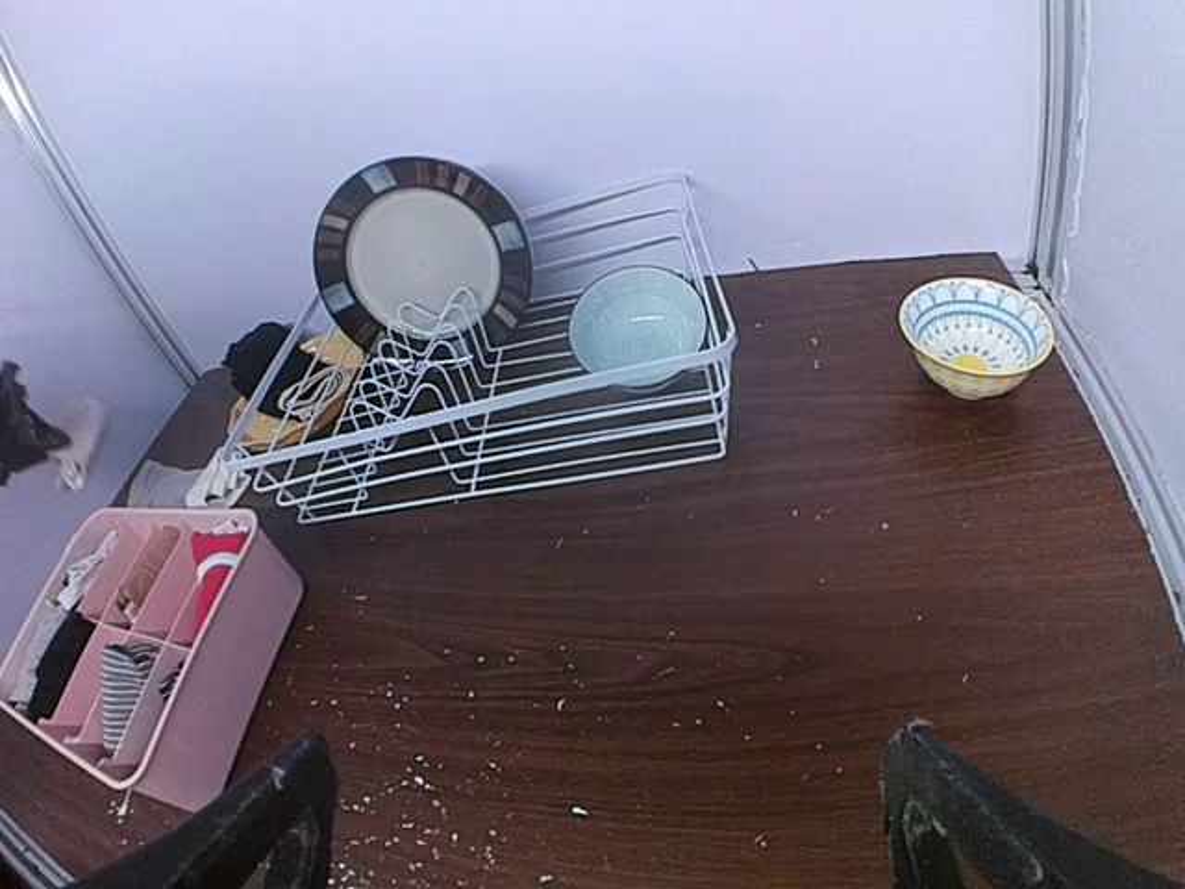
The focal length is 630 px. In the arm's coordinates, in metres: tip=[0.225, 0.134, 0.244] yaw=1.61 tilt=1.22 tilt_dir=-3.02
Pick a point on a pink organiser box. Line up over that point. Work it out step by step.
Pink organiser box: at (178, 749)
Going straight down, the gripper lands at: (732, 887)
Offset right in the picture ≈ -0.341 m
Offset up in the picture ≈ 0.061 m
Picture right, in the arm's axes = (cos(yaw), sin(yaw)) = (cos(1.61), sin(1.61)) = (-0.039, 0.999)
Picture up, in the arm's axes = (-sin(yaw), cos(yaw)) = (-0.999, -0.039)
Move = offset right · picture right + offset up · picture up = -0.341 · (-0.039, 0.999) + 0.061 · (-0.999, -0.039) = (-0.048, -0.343) m
New position = tip + move = (0.225, 0.134) + (-0.048, -0.343) = (0.177, -0.209) m
Distance to move = √((-0.048)² + (-0.343)²) = 0.346 m
Lined up to begin with (within 0.02 m)? 0.346 ≥ 0.02, so no
